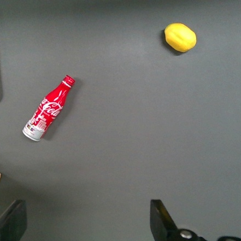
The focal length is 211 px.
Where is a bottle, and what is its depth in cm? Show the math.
Location: (48, 109)
Edge pixels: (29, 137), (71, 77)
Size in the image = sqrt((71 - 29)^2 + (137 - 77)^2) = 73 px
True size ≈ 18.9 cm
Distance = focal length * true size / size in the image = 211 * 18.9 / 73 = 54.6 cm
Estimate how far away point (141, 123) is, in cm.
58.6
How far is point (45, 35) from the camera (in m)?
0.547
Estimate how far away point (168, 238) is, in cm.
9.5
